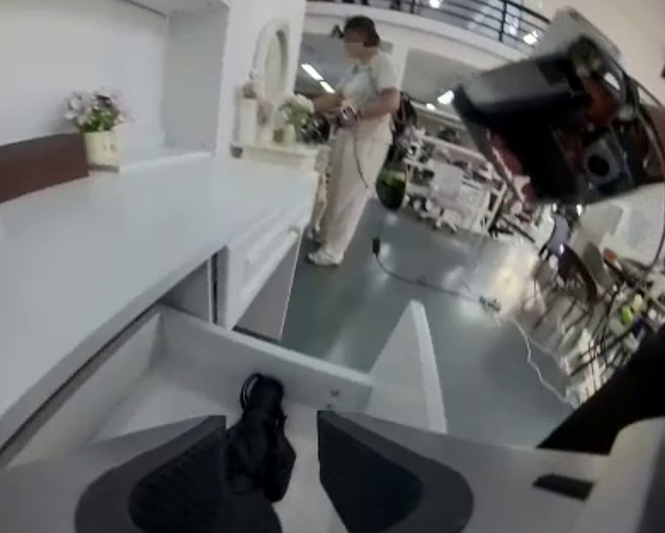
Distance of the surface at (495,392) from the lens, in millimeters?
Approx. 1340 millimeters.
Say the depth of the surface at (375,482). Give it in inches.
Approx. 2.5 inches.
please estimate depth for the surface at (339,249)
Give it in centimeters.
Approx. 191.8 centimeters.
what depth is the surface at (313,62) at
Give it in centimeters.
Approx. 369.4 centimeters.
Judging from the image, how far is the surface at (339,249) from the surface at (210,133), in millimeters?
Approx. 1287 millimeters.
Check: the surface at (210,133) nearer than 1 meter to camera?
Yes.
